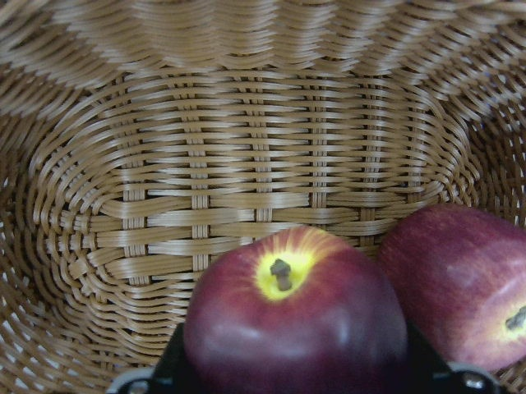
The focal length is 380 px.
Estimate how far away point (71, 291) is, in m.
0.205
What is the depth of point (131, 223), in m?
0.199
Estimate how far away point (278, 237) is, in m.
0.152
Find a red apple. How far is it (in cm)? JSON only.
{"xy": [315, 326], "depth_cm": 11.4}
